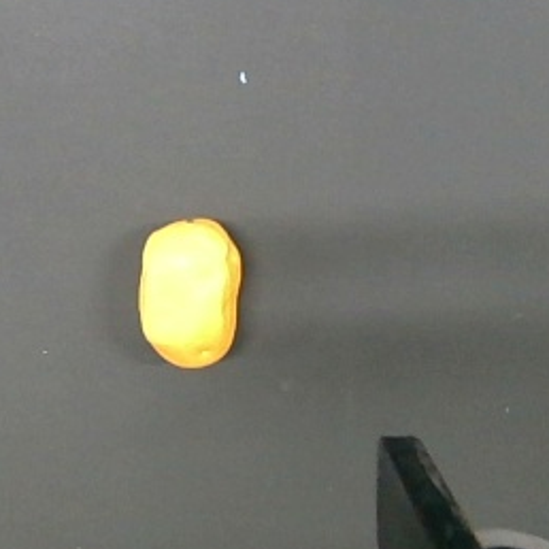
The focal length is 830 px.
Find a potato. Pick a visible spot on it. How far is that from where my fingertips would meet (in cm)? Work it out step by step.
Where the fingertips would meet: pixel (140, 493), depth ≈ 16.4 cm
Potato: pixel (190, 290), depth ≈ 47.6 cm
Forward = object depth − fingertip depth = 47.6 − 16.4 = 31.2 cm
Right of the fingertips ≈ 1.0 cm
Down from the fingertips ≈ 0.0 cm
Straight-line distance = √(forward² + right² + down²) = √(31.2² + 1.0² + 0.0²) = 31.2 cm
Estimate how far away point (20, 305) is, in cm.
54.0
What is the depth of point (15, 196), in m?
0.528
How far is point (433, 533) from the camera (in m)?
0.116
